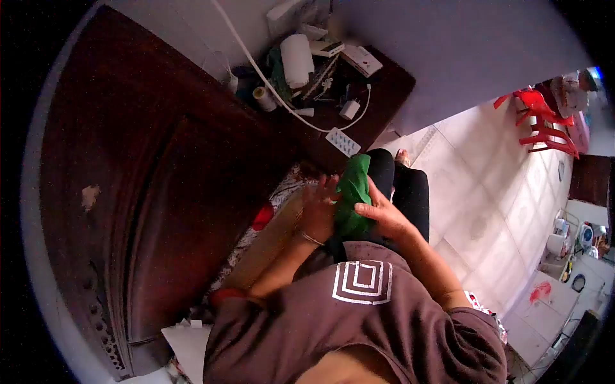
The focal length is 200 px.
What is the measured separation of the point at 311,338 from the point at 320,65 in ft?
1.83

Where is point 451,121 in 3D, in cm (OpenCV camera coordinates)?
(87.5, -54.8, 105.2)

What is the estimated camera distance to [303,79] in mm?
399

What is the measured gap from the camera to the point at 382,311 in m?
0.23

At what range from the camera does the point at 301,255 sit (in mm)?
370

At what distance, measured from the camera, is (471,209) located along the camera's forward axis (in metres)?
1.17

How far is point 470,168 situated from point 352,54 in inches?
46.56

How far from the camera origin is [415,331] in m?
0.18

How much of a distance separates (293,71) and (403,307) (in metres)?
0.52

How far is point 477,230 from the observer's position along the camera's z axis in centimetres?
119.5

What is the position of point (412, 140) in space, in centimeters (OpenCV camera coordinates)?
(54.3, -38.0, 107.5)

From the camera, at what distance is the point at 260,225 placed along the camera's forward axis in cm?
59.5

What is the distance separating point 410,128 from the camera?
107.2 centimetres

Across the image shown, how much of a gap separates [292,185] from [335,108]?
10.48 inches

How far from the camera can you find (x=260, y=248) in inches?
24.08

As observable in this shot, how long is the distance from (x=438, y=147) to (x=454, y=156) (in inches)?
5.99

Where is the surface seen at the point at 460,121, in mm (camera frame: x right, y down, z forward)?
(962, -563, 1045)
